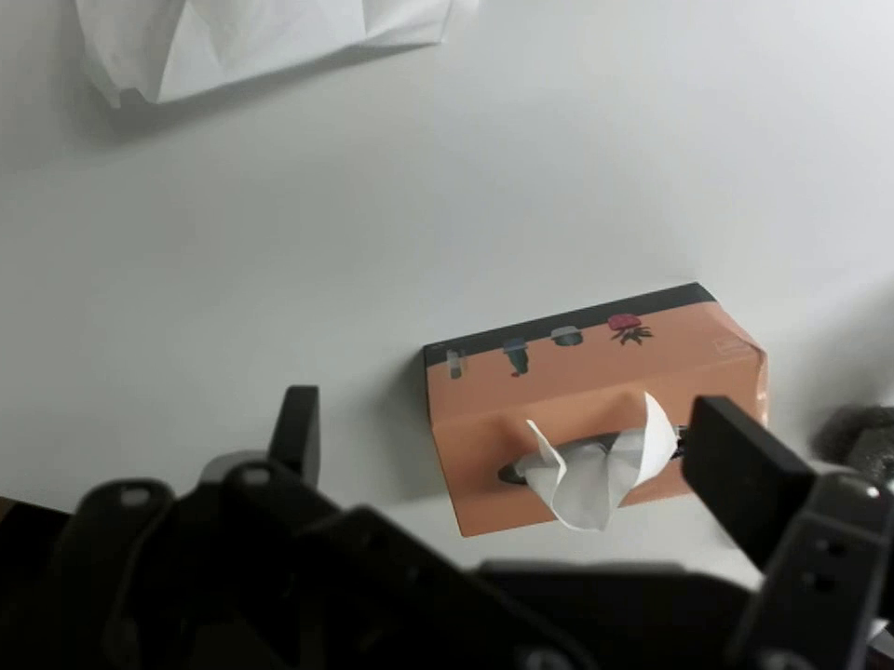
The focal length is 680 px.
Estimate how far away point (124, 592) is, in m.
0.09
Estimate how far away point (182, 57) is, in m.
0.40
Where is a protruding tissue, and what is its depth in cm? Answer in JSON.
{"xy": [587, 490], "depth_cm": 44.4}
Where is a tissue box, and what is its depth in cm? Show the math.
Location: (556, 395)
Opposite edges: (435, 446), (767, 367)
Apparent span = sqrt((767 - 435)**2 + (446 - 367)**2) = 341 px
True span ~ 23.4 cm
Distance = focal length * true span / apparent span = 680 * 23.4 / 341 = 46.7 cm
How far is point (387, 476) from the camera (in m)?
0.69
